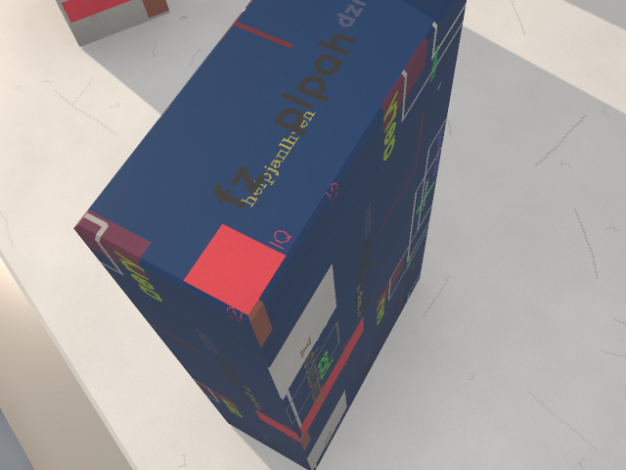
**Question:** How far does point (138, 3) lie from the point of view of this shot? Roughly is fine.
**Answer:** About 36cm.

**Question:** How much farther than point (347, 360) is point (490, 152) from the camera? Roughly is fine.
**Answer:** Looks like 10cm.

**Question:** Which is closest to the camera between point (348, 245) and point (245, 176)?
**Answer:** Point (245, 176) is nearer.

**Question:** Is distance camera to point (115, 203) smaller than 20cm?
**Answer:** Yes

